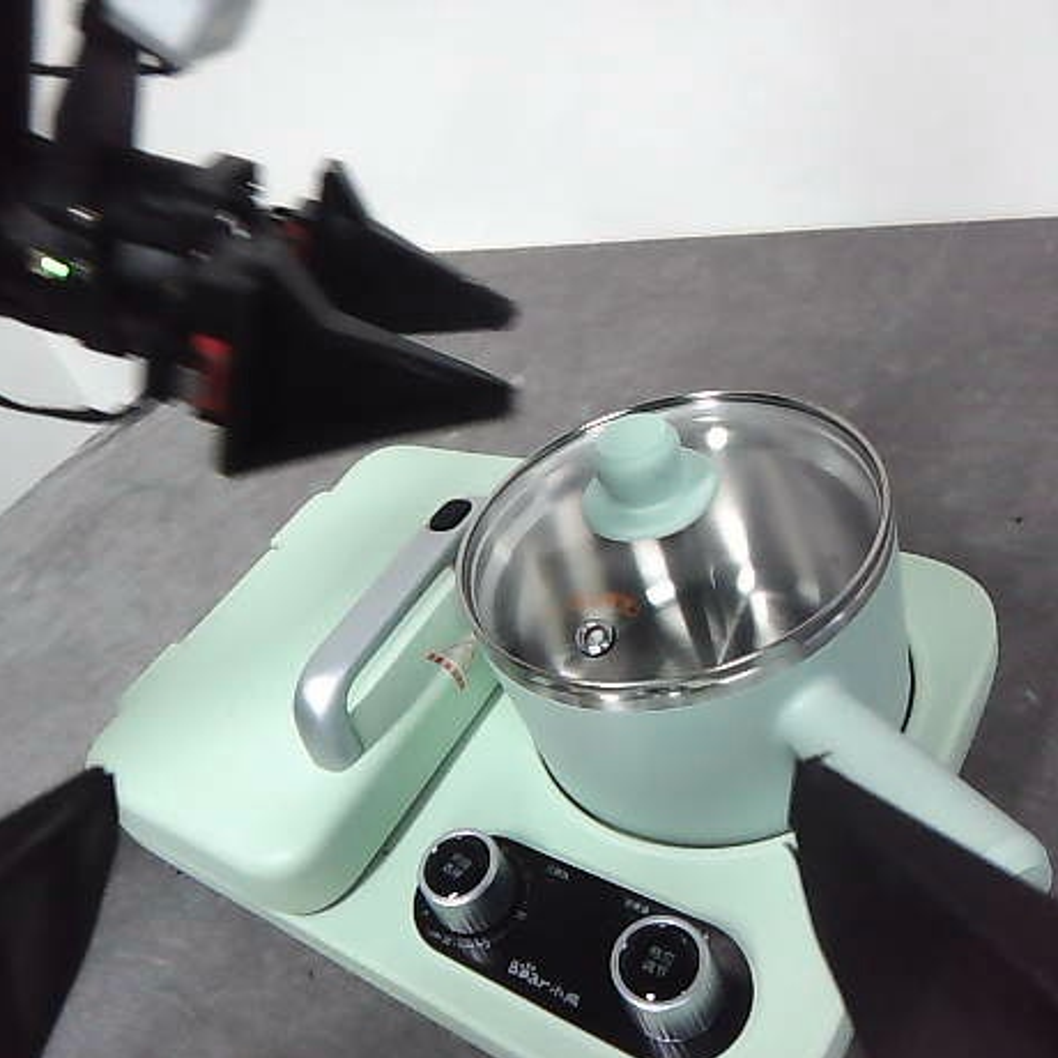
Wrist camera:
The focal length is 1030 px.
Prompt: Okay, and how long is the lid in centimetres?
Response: 15.5 cm

